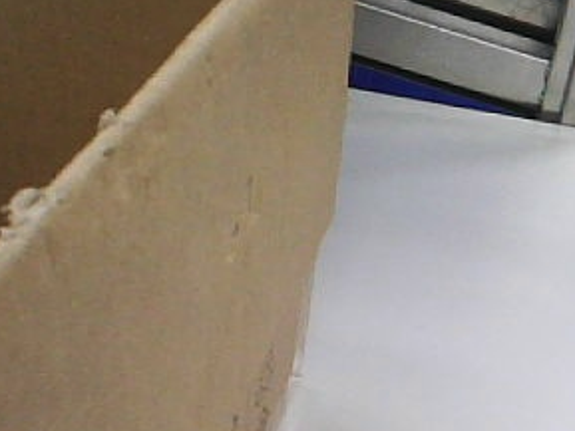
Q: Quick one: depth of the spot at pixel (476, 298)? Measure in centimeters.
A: 56.0 centimeters.
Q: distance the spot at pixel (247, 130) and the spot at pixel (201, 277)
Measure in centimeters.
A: 3.7 centimeters.
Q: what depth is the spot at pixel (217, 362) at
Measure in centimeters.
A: 25.2 centimeters.
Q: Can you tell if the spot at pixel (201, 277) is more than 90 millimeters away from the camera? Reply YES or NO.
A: YES.
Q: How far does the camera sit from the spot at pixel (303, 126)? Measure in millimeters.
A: 289 millimeters.
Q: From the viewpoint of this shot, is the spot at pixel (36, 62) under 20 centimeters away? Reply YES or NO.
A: NO.
